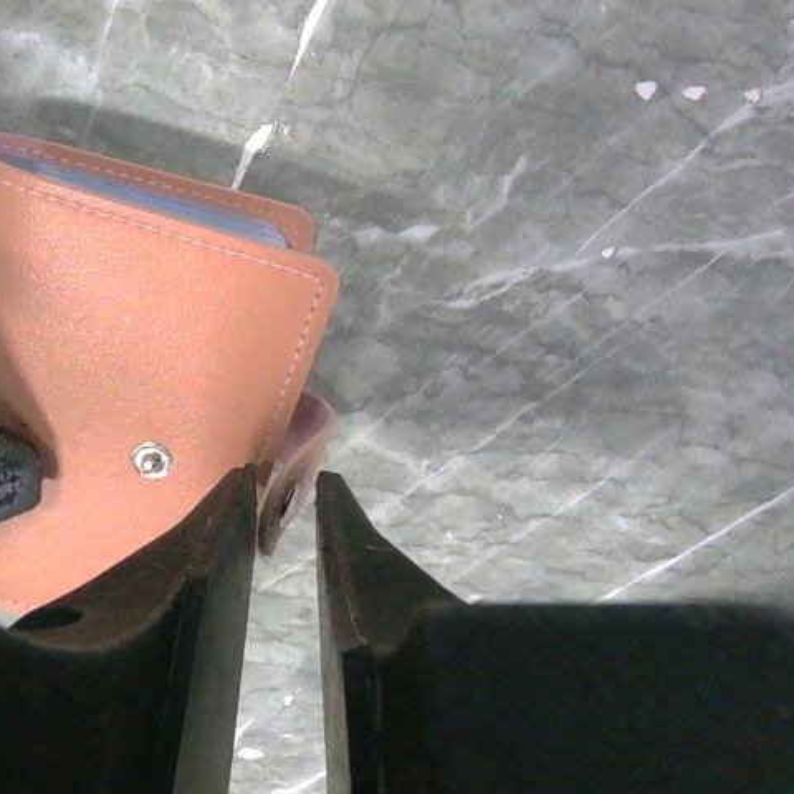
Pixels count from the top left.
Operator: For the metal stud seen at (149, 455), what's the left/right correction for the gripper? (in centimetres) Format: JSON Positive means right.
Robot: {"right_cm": -2.9}
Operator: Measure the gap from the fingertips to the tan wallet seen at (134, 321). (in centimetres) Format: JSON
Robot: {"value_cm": 4.4}
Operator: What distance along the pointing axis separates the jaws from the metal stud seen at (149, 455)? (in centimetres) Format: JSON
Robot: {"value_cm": 0.7}
